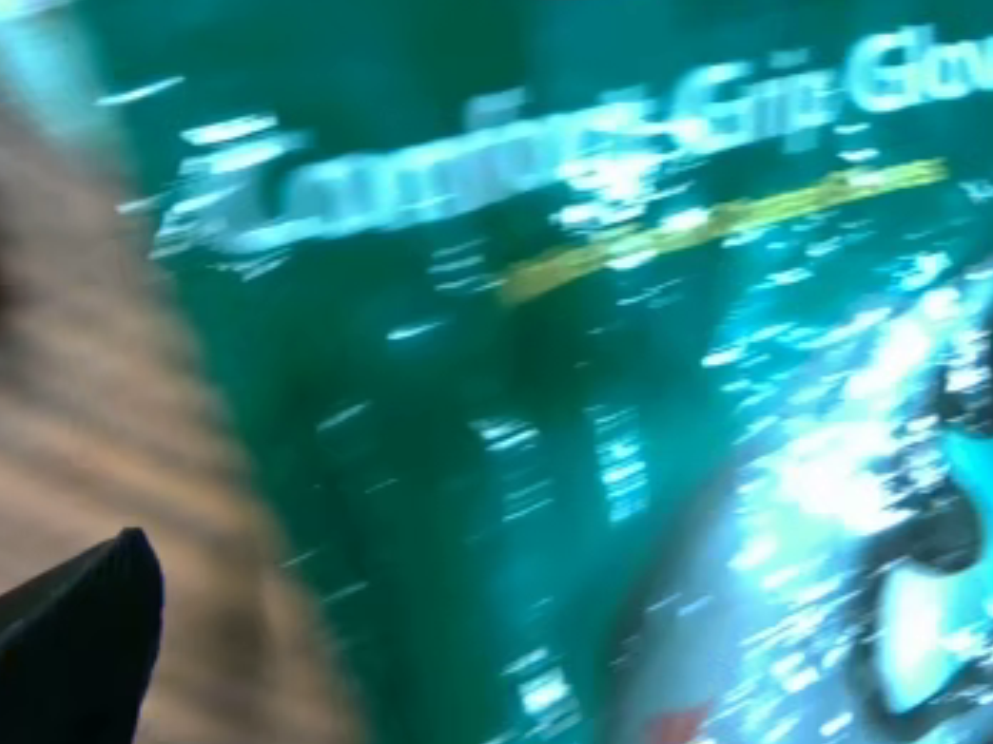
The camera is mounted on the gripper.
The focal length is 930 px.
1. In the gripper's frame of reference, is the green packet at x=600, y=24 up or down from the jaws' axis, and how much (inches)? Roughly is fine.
up: 2 inches
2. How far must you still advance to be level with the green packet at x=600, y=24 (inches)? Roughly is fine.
roughly 2 inches
